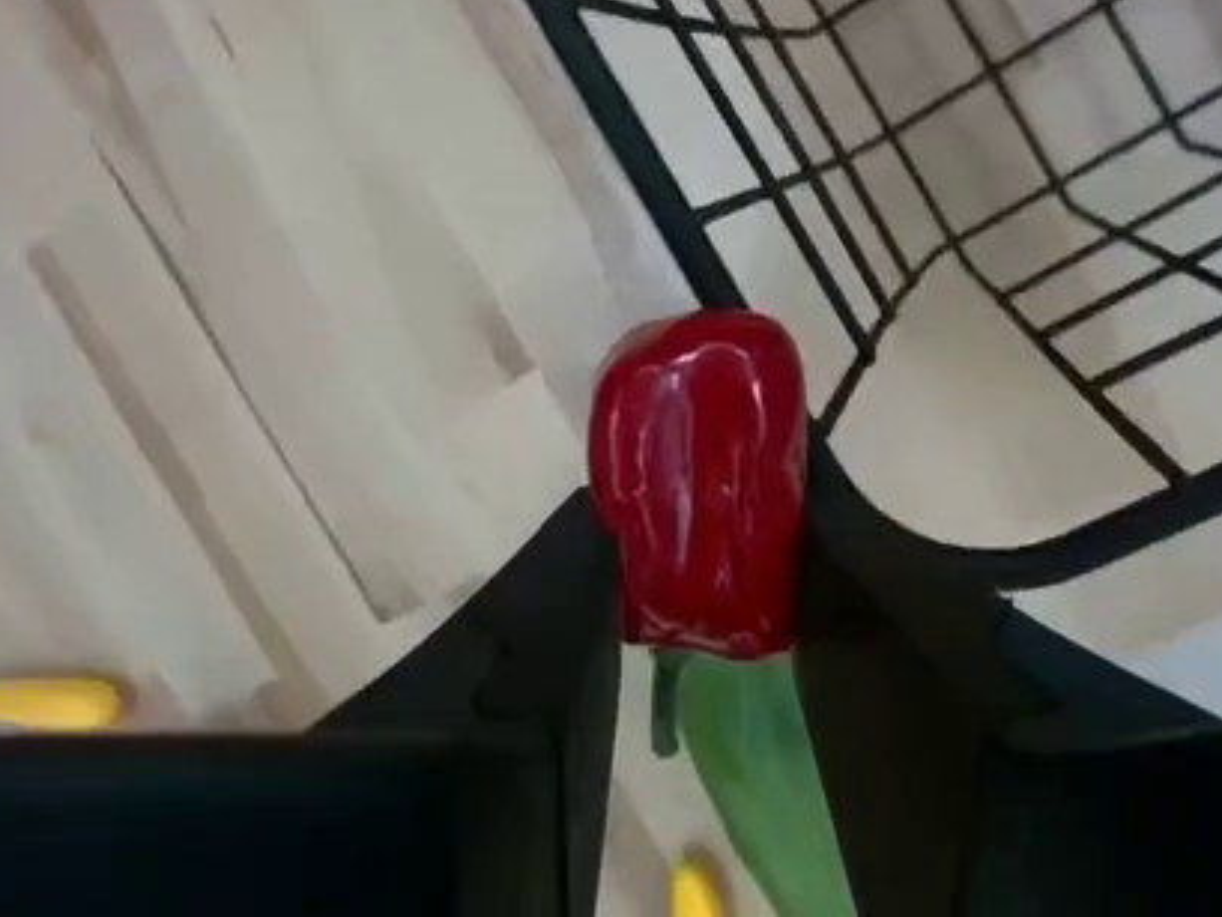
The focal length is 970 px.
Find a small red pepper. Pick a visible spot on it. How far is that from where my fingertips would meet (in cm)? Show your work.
Where the fingertips would meet: at (722, 536), depth ≈ 10.9 cm
Small red pepper: at (700, 419), depth ≈ 9.6 cm
Ahead = object depth − fingertip depth = 9.6 − 10.9 = -1.3 cm
Right of the fingertips ≈ -0.3 cm
Down from the fingertips ≈ -1.4 cm
Total distance = √(ahead² + right² + down²) = √((-1.3)² + (-0.3)² + (-1.4)²) = 1.9 cm
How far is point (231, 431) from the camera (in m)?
0.289
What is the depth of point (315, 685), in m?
0.300
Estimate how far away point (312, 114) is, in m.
0.264
